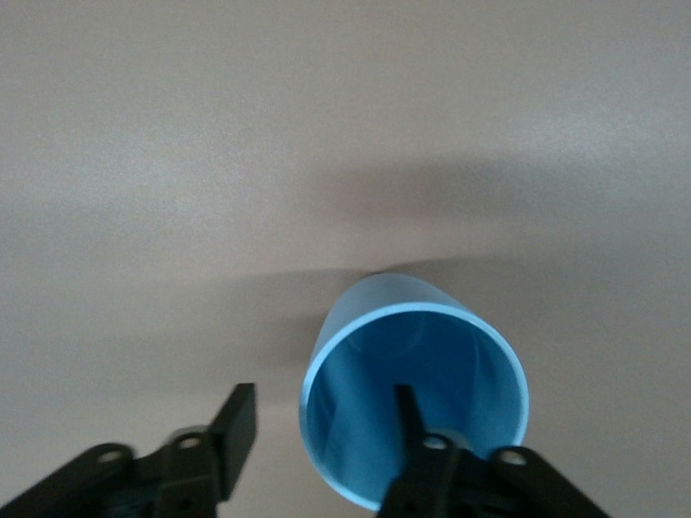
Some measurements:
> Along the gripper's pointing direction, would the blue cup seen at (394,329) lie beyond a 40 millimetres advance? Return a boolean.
true
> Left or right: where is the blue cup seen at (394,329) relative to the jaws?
From what I can see, right.
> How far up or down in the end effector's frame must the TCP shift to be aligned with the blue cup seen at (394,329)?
The gripper should go 20 millimetres up.
